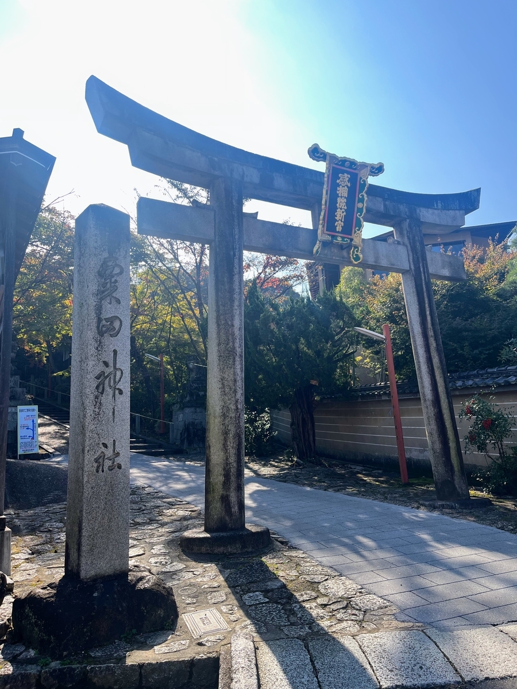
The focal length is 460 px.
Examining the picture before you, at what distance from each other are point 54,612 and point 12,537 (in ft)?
13.8

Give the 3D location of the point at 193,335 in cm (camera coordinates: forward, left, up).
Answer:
(2312, 329, 45)

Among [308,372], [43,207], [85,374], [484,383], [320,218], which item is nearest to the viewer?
[85,374]

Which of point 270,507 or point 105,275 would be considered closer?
point 105,275

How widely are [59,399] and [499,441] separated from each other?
25.2 meters

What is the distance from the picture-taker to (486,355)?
516 inches

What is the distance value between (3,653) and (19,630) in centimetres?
22

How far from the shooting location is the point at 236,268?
23.0 feet

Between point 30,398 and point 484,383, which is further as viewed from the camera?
point 30,398

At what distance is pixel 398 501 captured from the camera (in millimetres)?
9195

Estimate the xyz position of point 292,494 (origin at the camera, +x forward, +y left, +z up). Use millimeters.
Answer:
(10023, -735, -3288)

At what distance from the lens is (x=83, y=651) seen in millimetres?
3447

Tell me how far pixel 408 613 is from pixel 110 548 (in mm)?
2669

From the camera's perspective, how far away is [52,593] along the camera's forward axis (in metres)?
3.77

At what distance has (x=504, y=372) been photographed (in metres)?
10.4

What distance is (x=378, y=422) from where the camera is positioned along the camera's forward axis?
14.7 m

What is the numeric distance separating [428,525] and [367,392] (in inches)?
310

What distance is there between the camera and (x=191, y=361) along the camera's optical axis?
22984 mm

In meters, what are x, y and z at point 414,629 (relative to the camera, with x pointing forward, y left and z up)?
(3.51, -1.20, -2.19)

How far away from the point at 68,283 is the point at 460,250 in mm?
21384

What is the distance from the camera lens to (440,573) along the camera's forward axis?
4.85m

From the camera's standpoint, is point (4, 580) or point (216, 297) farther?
point (216, 297)

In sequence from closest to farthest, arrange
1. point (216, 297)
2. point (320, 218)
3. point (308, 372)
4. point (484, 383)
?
point (216, 297), point (320, 218), point (484, 383), point (308, 372)
